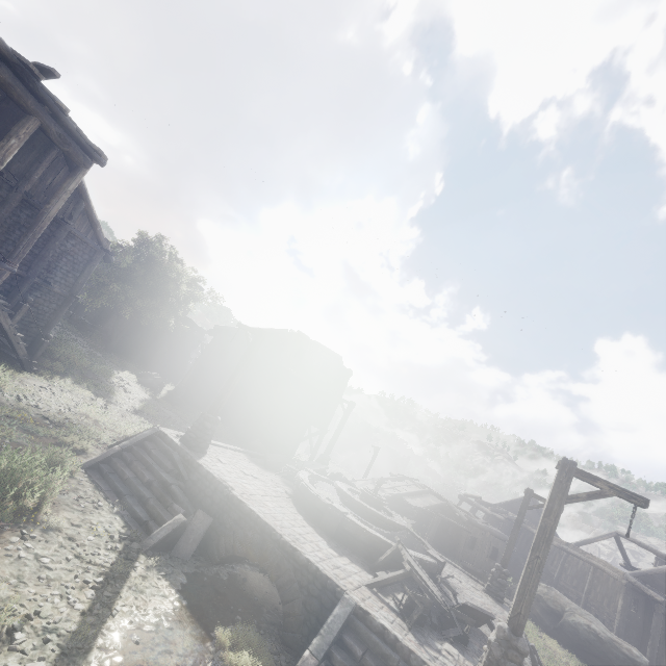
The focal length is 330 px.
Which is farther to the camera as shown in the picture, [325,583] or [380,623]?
[325,583]

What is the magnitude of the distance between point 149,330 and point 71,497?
30737 millimetres

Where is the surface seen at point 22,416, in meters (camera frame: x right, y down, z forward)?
(-9.99, 2.69, 10.71)

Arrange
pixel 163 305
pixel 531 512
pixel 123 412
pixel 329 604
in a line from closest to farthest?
pixel 329 604, pixel 123 412, pixel 163 305, pixel 531 512

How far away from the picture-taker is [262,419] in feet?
88.9

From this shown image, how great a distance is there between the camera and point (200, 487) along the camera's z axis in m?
9.66

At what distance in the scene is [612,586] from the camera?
83.4 feet

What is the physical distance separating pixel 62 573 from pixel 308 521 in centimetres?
645

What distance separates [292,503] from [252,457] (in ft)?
13.2

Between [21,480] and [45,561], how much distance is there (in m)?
1.88

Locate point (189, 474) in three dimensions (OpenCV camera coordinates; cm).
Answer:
(-430, 424, 1002)

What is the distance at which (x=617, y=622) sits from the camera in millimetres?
23938

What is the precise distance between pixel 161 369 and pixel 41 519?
33169mm

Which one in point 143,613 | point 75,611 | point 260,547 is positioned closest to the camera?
point 75,611

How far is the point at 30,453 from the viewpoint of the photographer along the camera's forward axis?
8.73m

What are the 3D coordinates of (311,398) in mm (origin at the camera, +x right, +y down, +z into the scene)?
(-1845, 5624, 28797)

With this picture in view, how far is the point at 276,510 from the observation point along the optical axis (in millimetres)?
10039

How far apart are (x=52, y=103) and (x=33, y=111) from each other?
65cm

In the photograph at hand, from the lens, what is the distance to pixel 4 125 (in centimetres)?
1224

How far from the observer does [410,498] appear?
28.3 meters

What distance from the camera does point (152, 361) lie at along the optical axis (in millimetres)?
34094

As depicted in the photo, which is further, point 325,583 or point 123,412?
point 123,412

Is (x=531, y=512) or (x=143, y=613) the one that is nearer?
(x=143, y=613)
